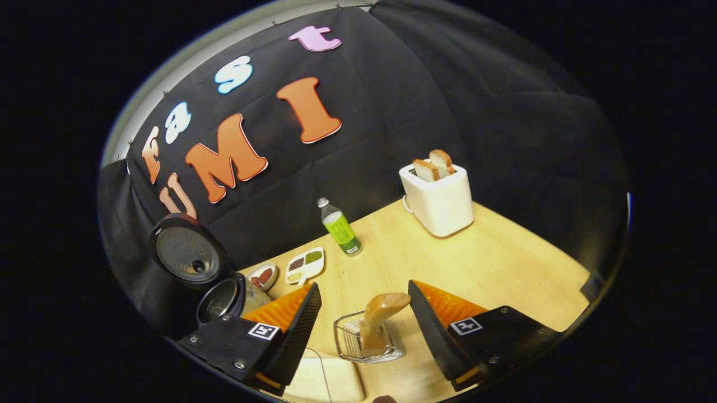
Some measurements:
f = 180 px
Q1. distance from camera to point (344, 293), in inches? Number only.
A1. 15

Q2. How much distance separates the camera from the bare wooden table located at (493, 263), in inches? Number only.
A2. 10

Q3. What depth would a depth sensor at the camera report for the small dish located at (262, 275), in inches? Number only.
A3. 23

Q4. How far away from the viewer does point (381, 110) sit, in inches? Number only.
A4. 24

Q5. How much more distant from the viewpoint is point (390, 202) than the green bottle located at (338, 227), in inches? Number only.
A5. 11

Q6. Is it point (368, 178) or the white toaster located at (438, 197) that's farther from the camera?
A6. point (368, 178)

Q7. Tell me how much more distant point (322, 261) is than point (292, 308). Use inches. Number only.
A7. 17

